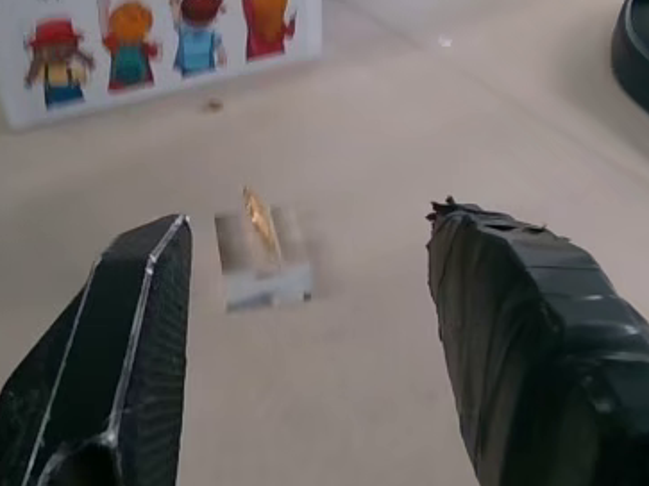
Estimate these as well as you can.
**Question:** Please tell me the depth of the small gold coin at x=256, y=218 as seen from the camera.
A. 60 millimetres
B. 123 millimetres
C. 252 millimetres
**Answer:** C. 252 millimetres

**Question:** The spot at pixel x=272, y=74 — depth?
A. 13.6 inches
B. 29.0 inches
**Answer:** A. 13.6 inches

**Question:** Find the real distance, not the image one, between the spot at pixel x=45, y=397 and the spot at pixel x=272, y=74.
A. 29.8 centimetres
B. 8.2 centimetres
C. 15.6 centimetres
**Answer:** A. 29.8 centimetres

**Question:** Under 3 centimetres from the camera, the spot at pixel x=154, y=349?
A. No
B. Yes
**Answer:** A. No

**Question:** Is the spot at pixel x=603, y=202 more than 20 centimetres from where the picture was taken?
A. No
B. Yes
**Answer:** B. Yes

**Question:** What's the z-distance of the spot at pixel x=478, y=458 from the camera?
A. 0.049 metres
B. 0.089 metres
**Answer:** B. 0.089 metres

